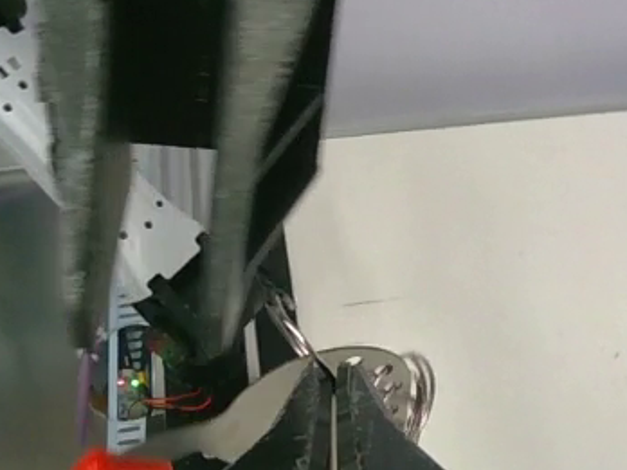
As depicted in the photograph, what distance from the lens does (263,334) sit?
2.243 ft

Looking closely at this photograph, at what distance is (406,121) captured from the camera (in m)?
0.870

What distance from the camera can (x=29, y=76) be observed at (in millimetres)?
510

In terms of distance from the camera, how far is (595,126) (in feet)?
2.720

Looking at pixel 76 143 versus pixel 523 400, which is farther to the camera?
pixel 523 400

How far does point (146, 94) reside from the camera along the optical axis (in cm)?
21.1

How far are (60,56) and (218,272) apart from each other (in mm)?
55

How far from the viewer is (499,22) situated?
79.1cm

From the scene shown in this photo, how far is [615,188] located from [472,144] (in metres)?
0.150

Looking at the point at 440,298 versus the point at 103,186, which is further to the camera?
the point at 440,298

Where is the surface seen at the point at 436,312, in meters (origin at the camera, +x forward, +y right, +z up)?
(0.690, 0.111, -0.070)

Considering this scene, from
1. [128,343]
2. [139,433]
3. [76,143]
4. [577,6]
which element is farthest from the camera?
[577,6]

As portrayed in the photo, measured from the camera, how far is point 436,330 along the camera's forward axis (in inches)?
26.69

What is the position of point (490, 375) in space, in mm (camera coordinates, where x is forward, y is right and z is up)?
(650, 151, -120)

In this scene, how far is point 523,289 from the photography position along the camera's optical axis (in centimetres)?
70.3

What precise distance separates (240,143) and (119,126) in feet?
0.106

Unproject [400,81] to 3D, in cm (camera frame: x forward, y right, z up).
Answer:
(83.2, 9.3, 16.1)

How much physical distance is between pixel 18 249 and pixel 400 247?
1.181ft

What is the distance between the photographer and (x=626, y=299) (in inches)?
27.30

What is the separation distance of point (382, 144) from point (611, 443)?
375 millimetres

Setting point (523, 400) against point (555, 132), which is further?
point (555, 132)

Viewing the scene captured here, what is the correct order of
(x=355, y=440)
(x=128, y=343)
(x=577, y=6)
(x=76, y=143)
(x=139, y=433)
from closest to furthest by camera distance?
(x=355, y=440)
(x=76, y=143)
(x=139, y=433)
(x=128, y=343)
(x=577, y=6)

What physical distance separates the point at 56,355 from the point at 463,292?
36.3 cm
